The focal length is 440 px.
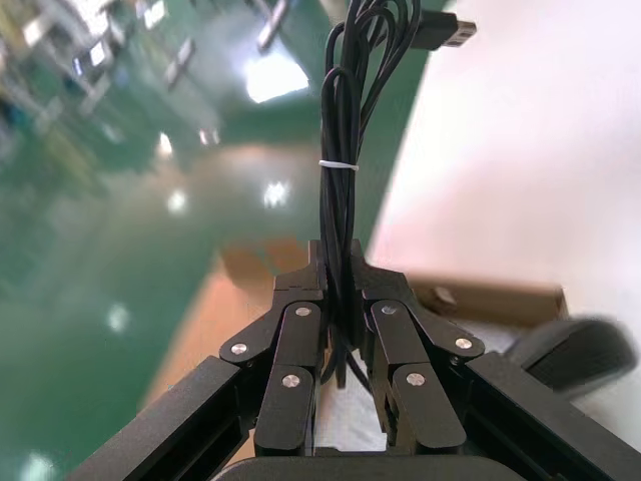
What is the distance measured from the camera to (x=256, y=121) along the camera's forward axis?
2.383 metres

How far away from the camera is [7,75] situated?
2.759m

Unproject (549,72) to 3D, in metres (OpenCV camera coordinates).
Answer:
(0.238, -0.175, 0.461)

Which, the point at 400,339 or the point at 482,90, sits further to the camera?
the point at 482,90

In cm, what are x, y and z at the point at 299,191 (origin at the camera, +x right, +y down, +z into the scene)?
(-8.9, -20.5, 185.1)

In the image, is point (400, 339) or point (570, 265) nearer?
point (400, 339)

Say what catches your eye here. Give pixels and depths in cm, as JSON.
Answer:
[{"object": "mouse", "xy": [576, 351], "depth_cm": 25.4}, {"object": "box wall", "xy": [490, 300], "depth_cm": 32.3}]

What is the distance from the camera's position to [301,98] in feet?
7.437

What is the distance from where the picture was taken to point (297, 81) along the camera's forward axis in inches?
94.21

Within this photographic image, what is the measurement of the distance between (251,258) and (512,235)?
0.246 meters

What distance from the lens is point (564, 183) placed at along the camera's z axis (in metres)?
0.381

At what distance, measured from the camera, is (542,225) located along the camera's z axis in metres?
0.371

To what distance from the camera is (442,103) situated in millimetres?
522

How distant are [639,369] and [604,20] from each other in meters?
0.369

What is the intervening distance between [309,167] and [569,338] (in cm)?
169.8

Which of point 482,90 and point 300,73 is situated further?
point 300,73

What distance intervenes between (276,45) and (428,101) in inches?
100.37

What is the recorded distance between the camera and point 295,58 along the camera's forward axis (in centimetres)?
255.6
